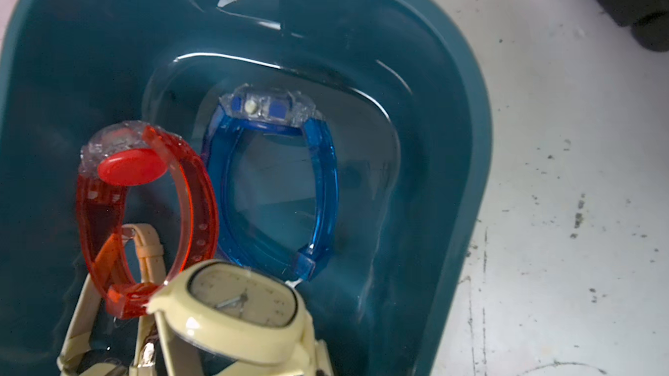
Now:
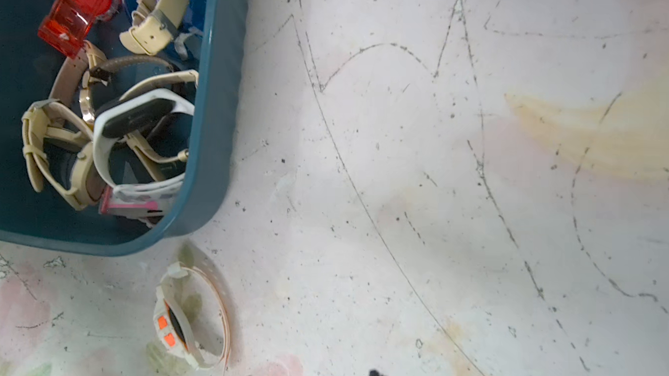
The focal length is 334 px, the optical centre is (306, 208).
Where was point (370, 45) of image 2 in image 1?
[569, 361]
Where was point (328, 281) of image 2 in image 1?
out of view
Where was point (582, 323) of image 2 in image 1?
out of view
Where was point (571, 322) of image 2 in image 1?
out of view
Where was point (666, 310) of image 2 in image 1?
out of view
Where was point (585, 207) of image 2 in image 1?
out of view
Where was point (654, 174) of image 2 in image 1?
out of view
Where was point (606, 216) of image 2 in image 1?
out of view
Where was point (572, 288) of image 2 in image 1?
out of view
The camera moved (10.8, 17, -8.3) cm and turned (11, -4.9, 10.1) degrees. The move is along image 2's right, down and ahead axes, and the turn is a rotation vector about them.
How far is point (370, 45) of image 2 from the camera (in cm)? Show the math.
Match in image 1: (569, 361)
Lens distortion: small, but non-square pixels can throw off triangulation
Estimated depth ≈ 21.6 cm
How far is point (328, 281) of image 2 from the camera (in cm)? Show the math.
Match in image 1: out of view, so can't triangulate
Estimated depth ≈ 21.2 cm
